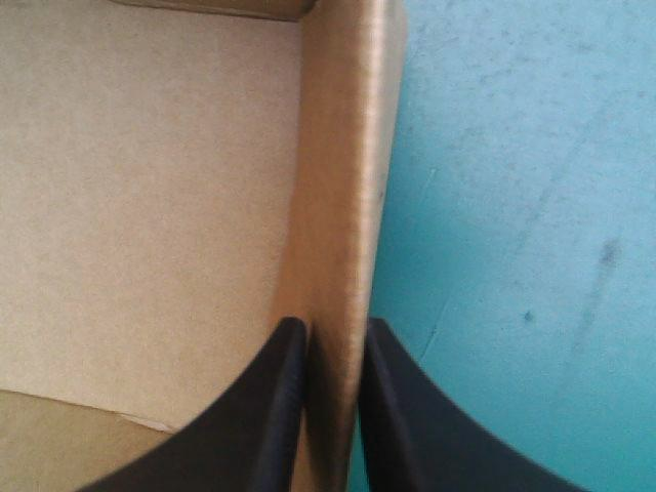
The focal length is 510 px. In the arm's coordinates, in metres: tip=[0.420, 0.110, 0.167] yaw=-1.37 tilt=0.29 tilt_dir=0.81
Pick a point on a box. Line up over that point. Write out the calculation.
Box: pixel (195, 158)
Spot straight below the gripper: (332, 355)
Error right in the image ≈ -0.067 m
Error up in the image ≈ 0.046 m
Image right, in the arm's axes = (cos(yaw), sin(yaw)) = (cos(-1.37), sin(-1.37)) = (0.199, -0.980)
Image up, in the arm's axes = (-sin(yaw), cos(yaw)) = (0.980, 0.199)
Move = error right × image right + error up × image up = -0.067 × (0.199, -0.980) + 0.046 × (0.980, 0.199) = (0.032, 0.075) m
Goal = tip + move = (0.420, 0.110) + (0.032, 0.075) = (0.452, 0.185) m
Length of the move = √(0.032² + 0.075²) = 0.082 m
Lined up already (within 0.02 m)? 0.082 ≥ 0.02, so no
